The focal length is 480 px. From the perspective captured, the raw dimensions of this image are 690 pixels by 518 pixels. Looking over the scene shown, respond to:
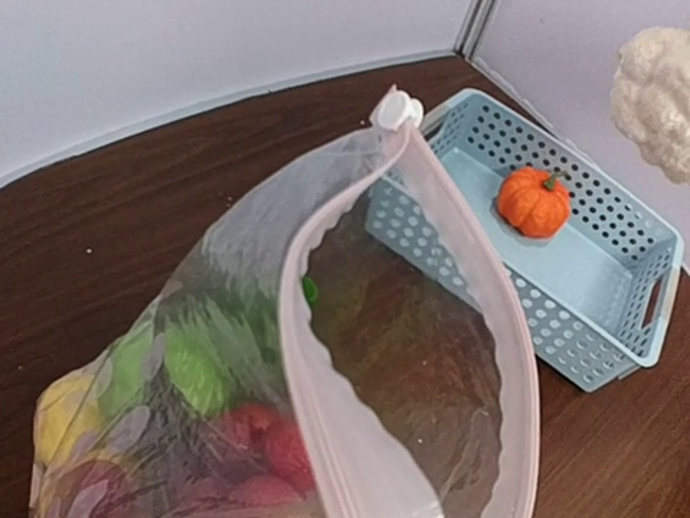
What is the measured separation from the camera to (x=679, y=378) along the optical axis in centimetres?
42.8

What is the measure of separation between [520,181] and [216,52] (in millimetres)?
369

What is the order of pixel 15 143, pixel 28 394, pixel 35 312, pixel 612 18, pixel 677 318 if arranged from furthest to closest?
pixel 612 18
pixel 677 318
pixel 15 143
pixel 35 312
pixel 28 394

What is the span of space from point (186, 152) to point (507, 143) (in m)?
0.353

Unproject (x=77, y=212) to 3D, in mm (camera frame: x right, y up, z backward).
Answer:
(-260, 48, -423)

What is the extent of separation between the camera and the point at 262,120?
0.540 meters

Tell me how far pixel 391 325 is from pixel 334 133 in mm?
252

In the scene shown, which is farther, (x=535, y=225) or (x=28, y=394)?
(x=535, y=225)

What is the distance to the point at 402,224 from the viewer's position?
425mm

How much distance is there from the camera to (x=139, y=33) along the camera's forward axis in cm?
44.0

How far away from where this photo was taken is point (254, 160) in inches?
19.66

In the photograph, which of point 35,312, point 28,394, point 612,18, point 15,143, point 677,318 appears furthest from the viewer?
point 612,18

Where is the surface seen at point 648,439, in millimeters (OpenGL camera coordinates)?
(292, -170, -379)

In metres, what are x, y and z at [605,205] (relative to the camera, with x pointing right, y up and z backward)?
(0.286, 0.063, -0.479)

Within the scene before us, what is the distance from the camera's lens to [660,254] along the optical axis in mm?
448

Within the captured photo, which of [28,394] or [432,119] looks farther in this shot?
[432,119]

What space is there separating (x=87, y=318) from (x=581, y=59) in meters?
0.697

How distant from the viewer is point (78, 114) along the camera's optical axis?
462mm

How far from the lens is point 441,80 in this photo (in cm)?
66.9

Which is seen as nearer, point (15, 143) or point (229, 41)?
point (15, 143)

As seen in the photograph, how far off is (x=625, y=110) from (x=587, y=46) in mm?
478

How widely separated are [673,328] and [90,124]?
70.4cm

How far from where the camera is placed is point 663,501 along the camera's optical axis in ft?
1.120
